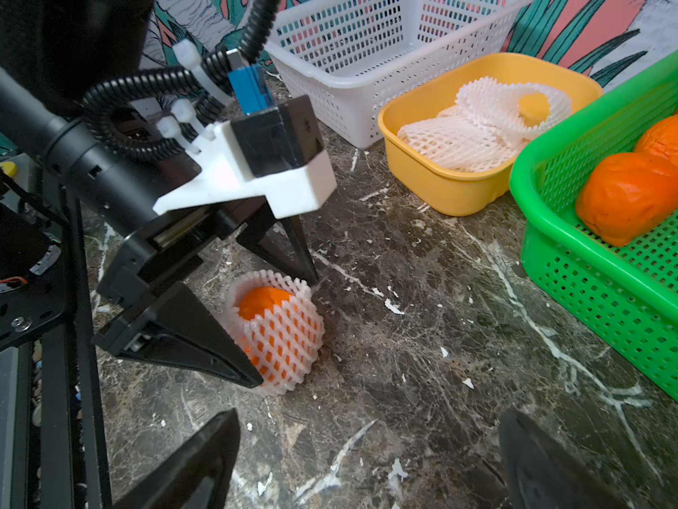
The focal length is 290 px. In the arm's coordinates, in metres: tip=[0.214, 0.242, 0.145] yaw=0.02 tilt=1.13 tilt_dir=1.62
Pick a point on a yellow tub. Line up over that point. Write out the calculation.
Yellow tub: at (447, 189)
Where the gripper would land: (379, 466)
Error right in the image ≈ 0.074 m
Error up in the image ≈ 0.212 m
Image right, in the arm's axes = (cos(yaw), sin(yaw)) = (cos(0.02), sin(0.02)) = (1.000, 0.020)
Image up, in the arm's axes = (-sin(yaw), cos(yaw)) = (-0.020, 1.000)
Move = error right × image right + error up × image up = 0.074 × (1.000, 0.020) + 0.212 × (-0.020, 1.000) = (0.070, 0.213) m
Target = tip + move = (0.214, 0.242) + (0.070, 0.213) = (0.284, 0.455) m
Length of the move = √(0.070² + 0.213²) = 0.224 m
Lined up to begin with (within 0.02 m)? 0.224 ≥ 0.02, so no
